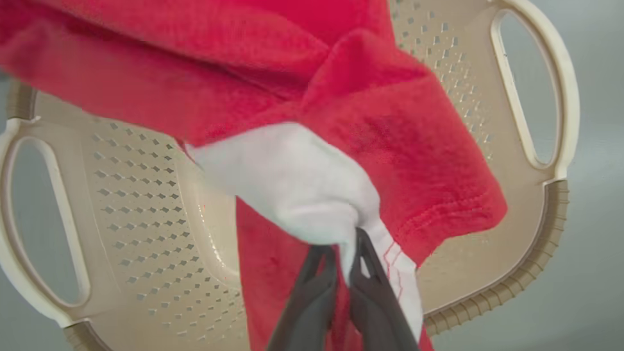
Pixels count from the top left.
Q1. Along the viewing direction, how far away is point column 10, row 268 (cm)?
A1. 16.9

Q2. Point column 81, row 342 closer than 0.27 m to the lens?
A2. Yep.

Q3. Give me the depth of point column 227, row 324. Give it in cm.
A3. 25.7

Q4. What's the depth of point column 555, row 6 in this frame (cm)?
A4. 32.3

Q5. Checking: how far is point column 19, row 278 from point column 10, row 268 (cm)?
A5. 0.6

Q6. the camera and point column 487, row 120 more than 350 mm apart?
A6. Nope.

